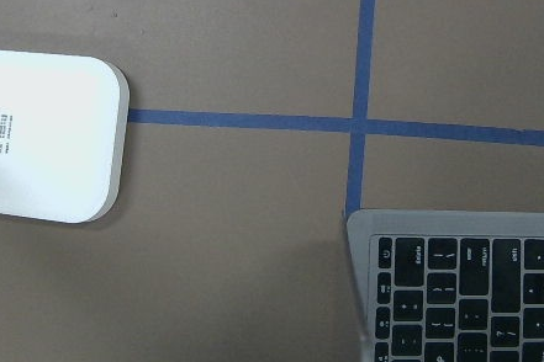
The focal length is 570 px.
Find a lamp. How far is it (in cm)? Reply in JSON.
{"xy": [51, 105], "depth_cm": 41.5}
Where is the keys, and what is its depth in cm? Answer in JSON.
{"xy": [471, 347], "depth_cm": 35.7}
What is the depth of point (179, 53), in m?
0.416
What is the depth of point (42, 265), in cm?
42.5
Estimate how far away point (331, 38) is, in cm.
39.6
